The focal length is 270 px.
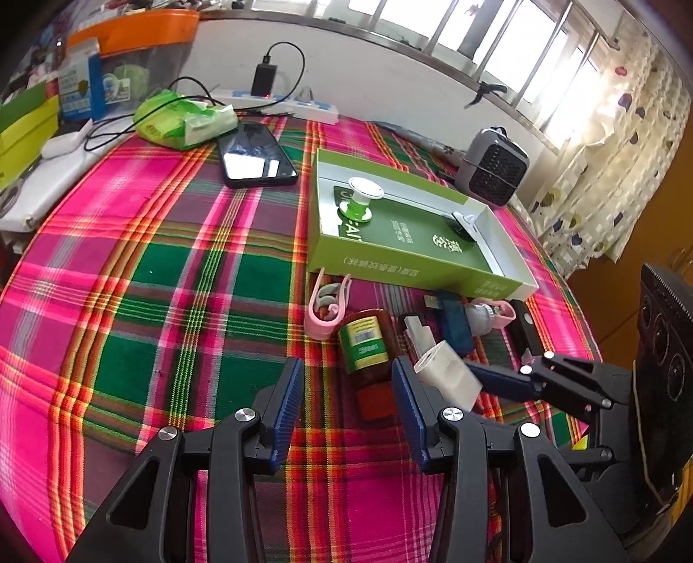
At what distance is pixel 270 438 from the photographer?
0.232ft

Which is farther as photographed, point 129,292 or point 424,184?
point 424,184

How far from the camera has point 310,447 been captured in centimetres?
11.8

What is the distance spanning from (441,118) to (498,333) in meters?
0.56

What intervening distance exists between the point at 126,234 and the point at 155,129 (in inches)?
6.65

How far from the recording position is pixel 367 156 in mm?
347

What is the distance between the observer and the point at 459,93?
0.46m

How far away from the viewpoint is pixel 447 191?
0.974 ft

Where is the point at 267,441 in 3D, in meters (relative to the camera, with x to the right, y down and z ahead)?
(-0.024, 0.045, 0.070)

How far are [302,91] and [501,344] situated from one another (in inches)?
20.59

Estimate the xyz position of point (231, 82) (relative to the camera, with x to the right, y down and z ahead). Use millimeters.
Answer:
(-254, -473, 414)

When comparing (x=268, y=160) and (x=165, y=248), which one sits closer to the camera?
(x=165, y=248)

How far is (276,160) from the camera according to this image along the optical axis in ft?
0.84

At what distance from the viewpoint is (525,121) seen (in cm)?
49.0

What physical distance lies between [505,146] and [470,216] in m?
0.15

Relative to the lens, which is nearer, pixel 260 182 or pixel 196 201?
pixel 196 201

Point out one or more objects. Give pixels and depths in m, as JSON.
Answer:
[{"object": "brown bottle", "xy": [367, 351], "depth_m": 0.133}]

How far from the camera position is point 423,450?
67 millimetres
